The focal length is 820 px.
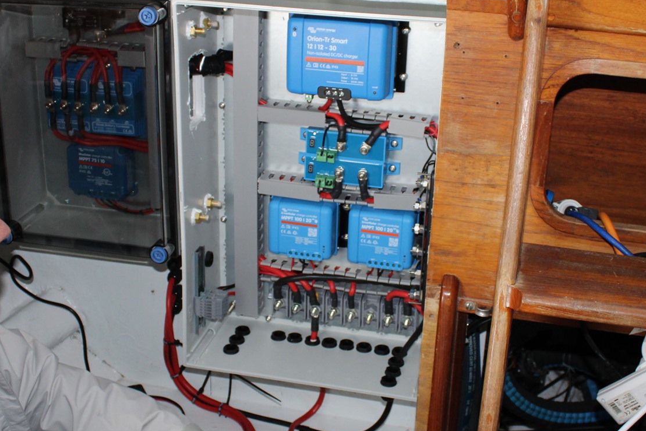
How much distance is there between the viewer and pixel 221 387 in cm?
257

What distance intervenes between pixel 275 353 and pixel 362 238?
15.9 inches

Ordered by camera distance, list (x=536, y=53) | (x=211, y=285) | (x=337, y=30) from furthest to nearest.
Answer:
(x=211, y=285), (x=337, y=30), (x=536, y=53)

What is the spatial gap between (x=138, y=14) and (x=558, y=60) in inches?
44.1

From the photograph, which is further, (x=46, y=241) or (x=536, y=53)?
(x=46, y=241)

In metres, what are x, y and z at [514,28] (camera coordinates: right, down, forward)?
(0.32, -0.31, 1.35)

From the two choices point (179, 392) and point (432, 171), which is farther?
point (179, 392)

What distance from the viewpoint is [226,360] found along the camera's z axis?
2.21 meters

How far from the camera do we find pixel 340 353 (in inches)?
90.9

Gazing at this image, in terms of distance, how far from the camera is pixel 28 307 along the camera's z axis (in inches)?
101

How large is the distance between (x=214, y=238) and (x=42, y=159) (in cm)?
55

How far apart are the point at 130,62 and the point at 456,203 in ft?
3.45

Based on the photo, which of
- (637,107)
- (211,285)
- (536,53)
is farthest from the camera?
(211,285)

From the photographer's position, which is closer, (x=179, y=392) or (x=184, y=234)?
(x=184, y=234)

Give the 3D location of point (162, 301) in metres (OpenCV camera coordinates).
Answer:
(-0.48, 0.26, 2.46)

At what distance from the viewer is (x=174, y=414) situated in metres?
1.77

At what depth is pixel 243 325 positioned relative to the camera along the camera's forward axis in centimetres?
235

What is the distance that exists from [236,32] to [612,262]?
1175 mm

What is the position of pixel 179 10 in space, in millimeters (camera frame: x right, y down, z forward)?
(-338, -483, 1928)

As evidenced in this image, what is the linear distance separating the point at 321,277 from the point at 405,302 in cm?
25

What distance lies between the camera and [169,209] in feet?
7.00

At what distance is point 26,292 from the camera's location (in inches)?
99.2

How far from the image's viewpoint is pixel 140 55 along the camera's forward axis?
2.11 m
